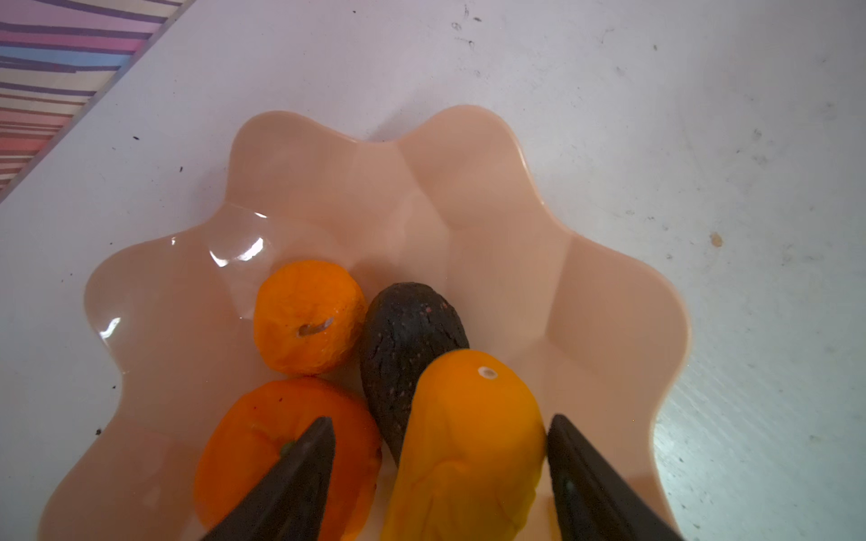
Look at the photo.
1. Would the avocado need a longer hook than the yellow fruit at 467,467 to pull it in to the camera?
yes
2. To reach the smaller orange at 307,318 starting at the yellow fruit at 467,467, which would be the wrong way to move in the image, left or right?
right
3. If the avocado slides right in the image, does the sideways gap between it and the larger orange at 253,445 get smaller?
no
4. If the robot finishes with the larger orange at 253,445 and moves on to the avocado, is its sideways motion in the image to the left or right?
right
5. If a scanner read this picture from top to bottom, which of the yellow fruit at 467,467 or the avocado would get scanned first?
the avocado
